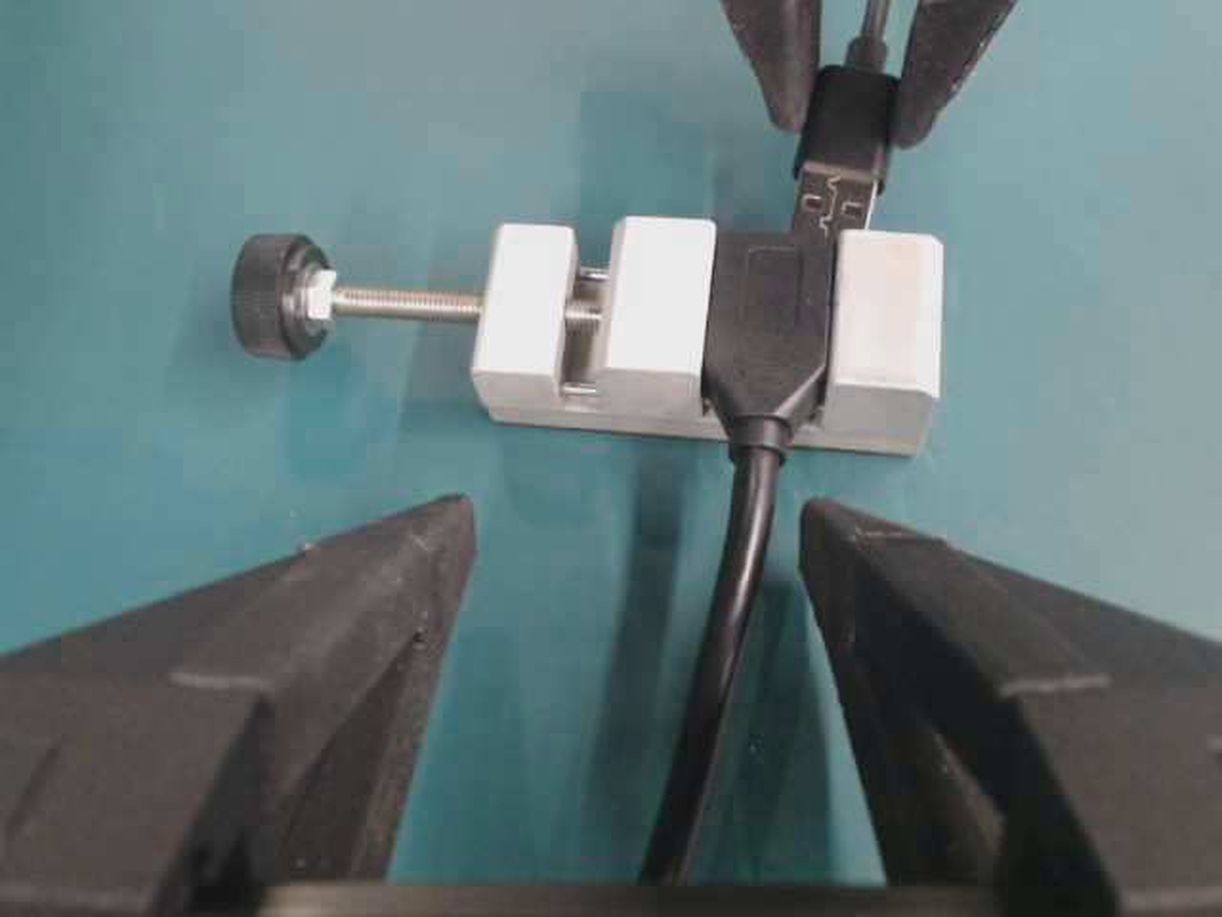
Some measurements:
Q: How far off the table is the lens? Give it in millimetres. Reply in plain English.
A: The camera is 169 millimeters above the table.
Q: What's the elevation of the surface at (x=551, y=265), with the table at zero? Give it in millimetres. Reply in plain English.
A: The surface at (x=551, y=265) is 19 millimeters above the table.
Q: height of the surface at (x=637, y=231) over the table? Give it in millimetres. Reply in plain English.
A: Relative to the table, the height of the surface at (x=637, y=231) is 23 millimeters.
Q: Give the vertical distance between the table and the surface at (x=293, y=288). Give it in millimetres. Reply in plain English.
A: Measured up from the table, the surface at (x=293, y=288) is at 22 millimeters.
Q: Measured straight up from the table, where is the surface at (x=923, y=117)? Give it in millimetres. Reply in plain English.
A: Relative to the table, the height of the surface at (x=923, y=117) is 29 millimeters.
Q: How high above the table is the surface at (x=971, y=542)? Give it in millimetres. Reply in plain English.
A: Measured up from the table, the surface at (x=971, y=542) is at 0 millimeters.
